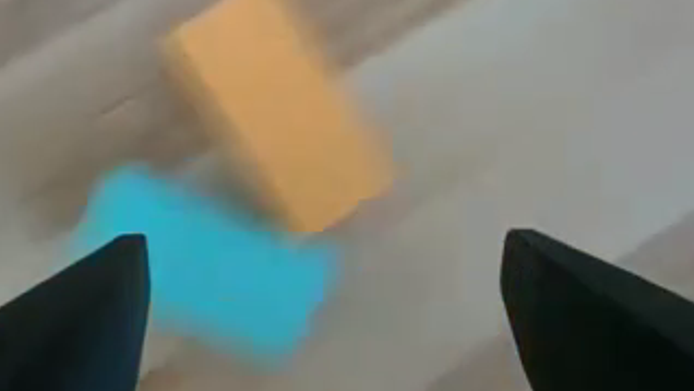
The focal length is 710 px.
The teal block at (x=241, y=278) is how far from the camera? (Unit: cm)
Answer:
18
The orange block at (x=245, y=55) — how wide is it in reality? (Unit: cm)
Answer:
3
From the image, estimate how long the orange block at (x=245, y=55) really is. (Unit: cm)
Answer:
6
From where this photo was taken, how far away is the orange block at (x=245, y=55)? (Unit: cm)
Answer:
17
